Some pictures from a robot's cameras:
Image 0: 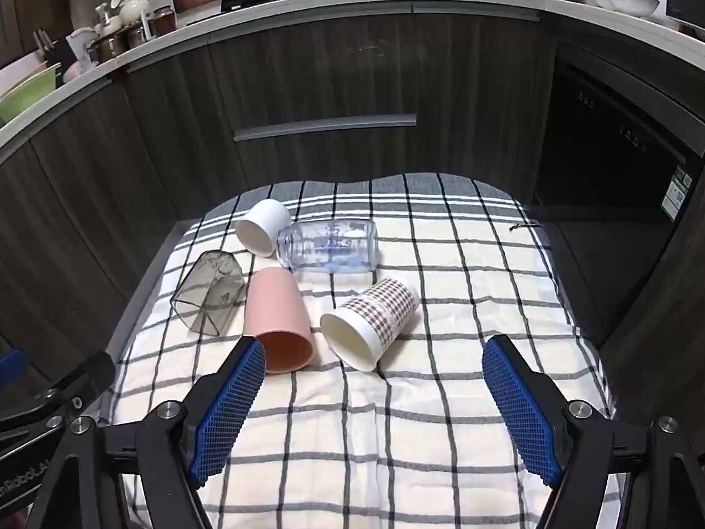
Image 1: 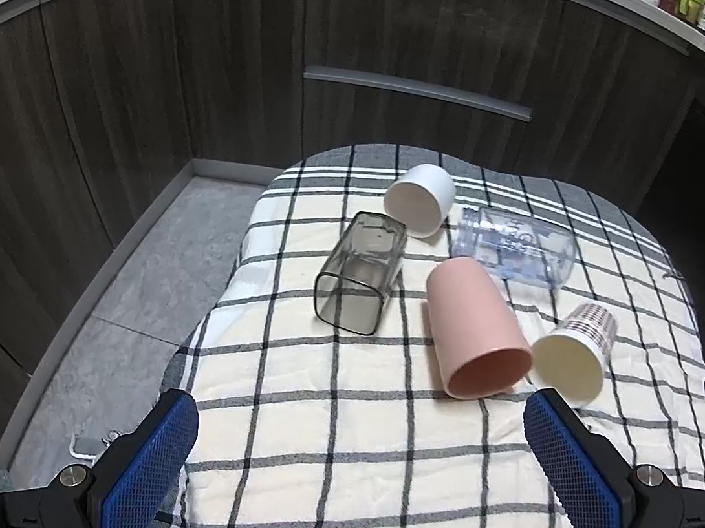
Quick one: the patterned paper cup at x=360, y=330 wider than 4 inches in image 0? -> No.
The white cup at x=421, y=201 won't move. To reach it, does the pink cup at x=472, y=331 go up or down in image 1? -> up
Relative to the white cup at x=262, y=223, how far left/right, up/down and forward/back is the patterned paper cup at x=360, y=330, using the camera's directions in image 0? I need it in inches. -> 5.5 to the right, 4.3 down, 5.6 back
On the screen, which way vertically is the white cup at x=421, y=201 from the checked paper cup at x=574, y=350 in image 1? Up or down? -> up
